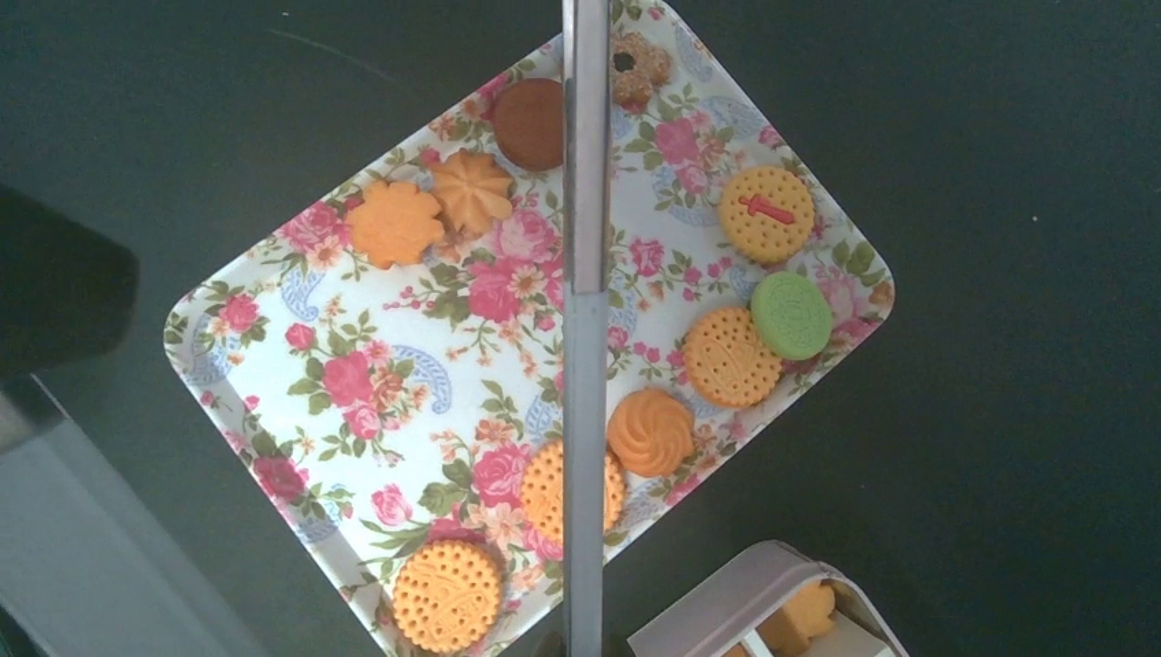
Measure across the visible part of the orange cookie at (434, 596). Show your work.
True size ≈ 4.7 cm
Opposite edges: (393, 596), (500, 596)
Size in pixels = 500 - 393 = 107 px
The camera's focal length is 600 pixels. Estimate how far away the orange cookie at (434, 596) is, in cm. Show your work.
Distance = focal length * true size / size in pixels = 600 * 4.7 / 107 = 26.4 cm
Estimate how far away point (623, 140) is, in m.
0.30
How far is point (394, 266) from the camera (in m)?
0.29
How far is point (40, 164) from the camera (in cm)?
28.4
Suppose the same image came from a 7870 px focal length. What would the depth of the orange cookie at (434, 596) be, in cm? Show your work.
Distance = focal length * true size / size in pixels = 7870 * 4.7 / 107 = 345.7 cm
